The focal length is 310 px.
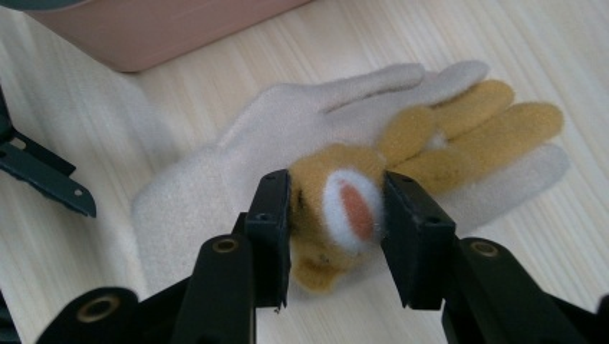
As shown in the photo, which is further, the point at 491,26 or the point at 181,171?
the point at 491,26

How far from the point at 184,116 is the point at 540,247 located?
24.2 centimetres

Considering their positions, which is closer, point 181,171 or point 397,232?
point 397,232

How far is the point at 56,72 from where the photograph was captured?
0.202 meters

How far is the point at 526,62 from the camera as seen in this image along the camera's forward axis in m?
0.215

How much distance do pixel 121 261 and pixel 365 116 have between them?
16.6 cm

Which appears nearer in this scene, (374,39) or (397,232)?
(397,232)

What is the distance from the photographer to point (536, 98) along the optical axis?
0.693ft

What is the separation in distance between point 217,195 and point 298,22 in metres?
0.148

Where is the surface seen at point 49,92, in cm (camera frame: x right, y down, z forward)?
(-16.5, -5.1, 20.0)

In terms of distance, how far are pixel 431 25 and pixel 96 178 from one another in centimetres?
24.4

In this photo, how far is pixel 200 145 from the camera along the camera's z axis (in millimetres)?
199

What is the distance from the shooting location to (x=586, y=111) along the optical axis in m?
0.211

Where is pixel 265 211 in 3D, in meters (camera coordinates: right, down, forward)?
(-0.009, 0.009, 0.074)

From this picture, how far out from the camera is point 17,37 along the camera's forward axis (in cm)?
20.5

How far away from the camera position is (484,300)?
54 mm

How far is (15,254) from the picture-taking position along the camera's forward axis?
0.184m

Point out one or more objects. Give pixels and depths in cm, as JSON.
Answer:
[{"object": "cream glove", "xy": [217, 178], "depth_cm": 12.3}]
